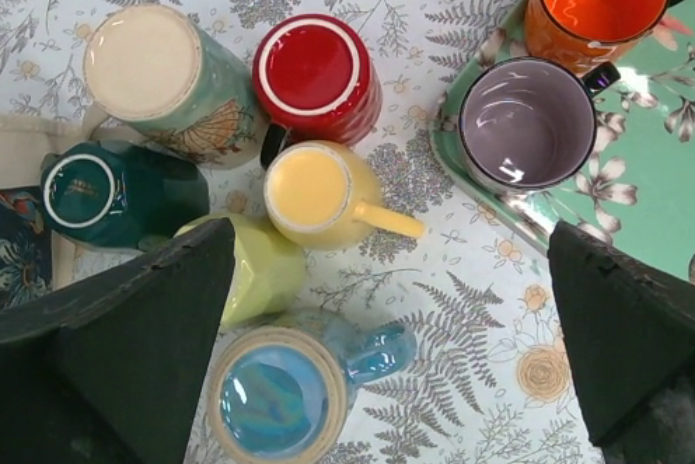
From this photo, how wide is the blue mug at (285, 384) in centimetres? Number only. 7.4
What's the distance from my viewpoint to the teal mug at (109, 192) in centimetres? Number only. 33.9
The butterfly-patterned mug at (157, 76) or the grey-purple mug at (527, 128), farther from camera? grey-purple mug
